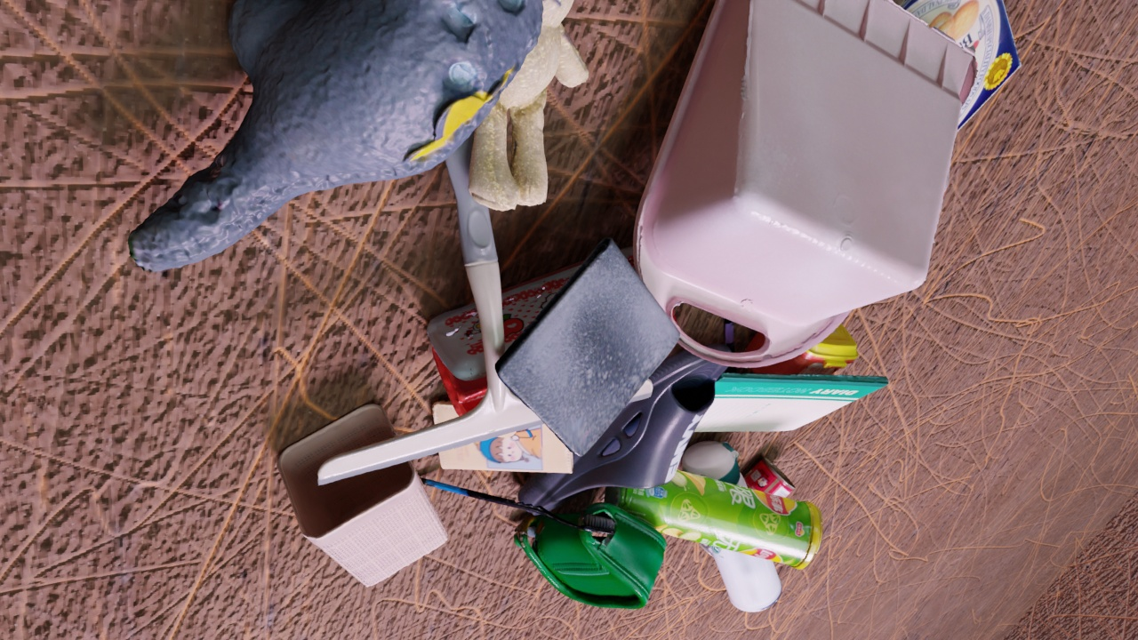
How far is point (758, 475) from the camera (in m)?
0.996
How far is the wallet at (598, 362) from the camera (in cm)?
55.2
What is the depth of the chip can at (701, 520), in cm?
85.1
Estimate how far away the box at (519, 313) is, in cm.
62.4
